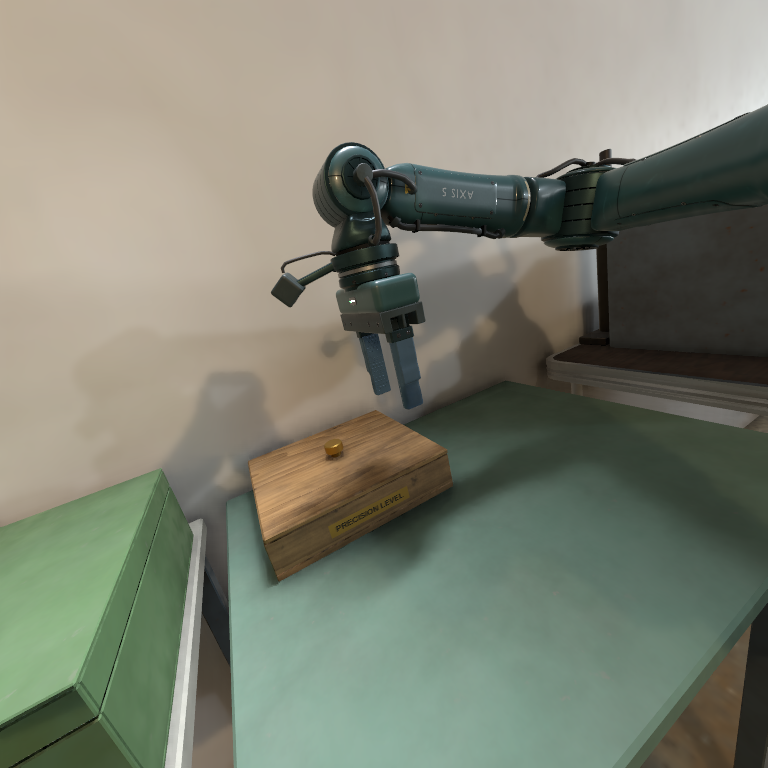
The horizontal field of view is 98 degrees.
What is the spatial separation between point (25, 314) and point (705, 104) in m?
1.72

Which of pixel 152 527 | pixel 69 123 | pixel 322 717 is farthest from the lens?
pixel 69 123

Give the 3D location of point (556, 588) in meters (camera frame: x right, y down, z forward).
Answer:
(0.154, 0.183, 0.295)

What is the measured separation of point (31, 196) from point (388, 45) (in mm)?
590

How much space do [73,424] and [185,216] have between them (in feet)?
1.11

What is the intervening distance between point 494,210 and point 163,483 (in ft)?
1.81

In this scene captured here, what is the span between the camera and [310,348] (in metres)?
0.60

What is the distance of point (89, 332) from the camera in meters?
0.46

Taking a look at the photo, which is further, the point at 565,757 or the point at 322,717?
the point at 322,717

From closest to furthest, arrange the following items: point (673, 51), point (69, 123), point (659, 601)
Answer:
point (659, 601) < point (69, 123) < point (673, 51)

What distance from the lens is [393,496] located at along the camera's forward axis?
0.42 metres

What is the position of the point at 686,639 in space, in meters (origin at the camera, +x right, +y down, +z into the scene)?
(0.219, 0.185, 0.239)

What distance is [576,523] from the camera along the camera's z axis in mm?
358

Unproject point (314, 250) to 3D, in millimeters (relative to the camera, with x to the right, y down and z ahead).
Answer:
(-120, -231, 572)

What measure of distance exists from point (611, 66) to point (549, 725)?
1.24m

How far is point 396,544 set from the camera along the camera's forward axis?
388mm

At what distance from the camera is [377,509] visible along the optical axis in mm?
415

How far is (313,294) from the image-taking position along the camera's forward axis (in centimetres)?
58.4

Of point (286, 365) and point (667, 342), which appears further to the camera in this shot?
point (667, 342)

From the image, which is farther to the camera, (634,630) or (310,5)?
(310,5)

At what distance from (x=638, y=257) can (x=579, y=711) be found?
789 mm

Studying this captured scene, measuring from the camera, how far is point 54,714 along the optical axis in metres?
0.19

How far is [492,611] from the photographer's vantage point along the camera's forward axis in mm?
289
